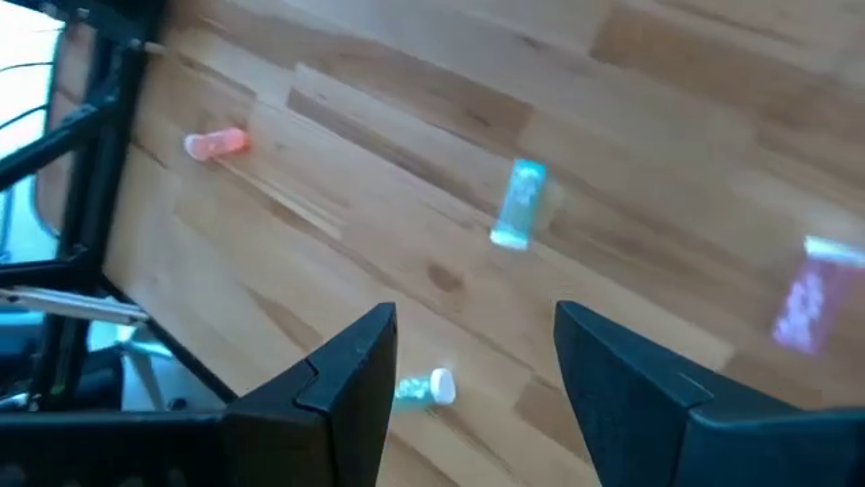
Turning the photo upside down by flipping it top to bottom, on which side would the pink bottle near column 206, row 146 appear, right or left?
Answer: left
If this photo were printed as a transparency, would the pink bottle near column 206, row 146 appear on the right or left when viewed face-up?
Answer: left
